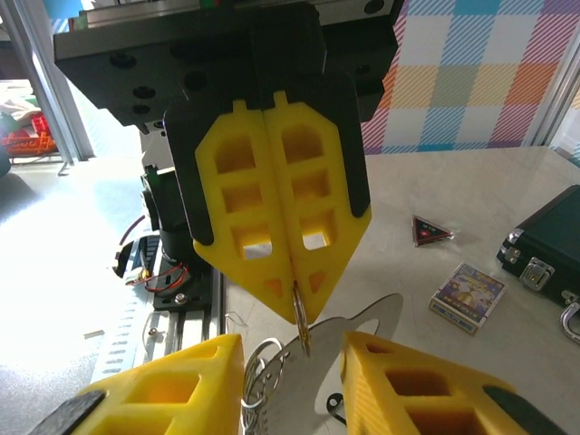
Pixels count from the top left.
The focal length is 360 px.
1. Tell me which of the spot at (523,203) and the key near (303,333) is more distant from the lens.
spot at (523,203)
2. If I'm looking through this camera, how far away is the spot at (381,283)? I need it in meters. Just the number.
0.467
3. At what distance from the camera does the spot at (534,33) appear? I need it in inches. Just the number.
27.1
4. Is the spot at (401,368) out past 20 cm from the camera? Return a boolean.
false
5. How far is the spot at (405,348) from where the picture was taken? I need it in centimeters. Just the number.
8.0
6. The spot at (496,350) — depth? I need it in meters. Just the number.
0.391
